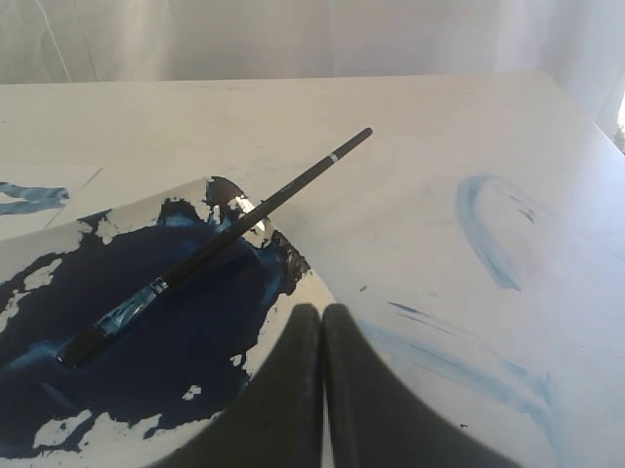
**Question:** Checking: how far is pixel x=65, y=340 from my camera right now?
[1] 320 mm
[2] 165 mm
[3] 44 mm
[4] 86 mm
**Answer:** [1] 320 mm

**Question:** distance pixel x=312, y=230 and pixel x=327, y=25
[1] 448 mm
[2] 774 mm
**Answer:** [1] 448 mm

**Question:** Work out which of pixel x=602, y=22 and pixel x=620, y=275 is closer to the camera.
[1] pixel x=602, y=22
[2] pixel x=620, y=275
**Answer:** [2] pixel x=620, y=275

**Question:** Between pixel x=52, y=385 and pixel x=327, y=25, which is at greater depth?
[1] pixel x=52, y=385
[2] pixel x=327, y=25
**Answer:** [2] pixel x=327, y=25

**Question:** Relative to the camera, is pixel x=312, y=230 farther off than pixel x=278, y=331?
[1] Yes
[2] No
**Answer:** [1] Yes

